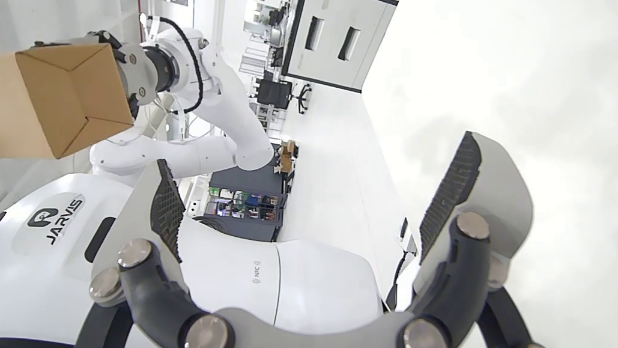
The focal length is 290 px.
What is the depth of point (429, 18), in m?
0.538
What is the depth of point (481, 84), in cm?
38.8
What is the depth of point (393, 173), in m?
0.578
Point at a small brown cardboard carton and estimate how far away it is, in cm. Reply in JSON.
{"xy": [41, 102], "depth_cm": 20.9}
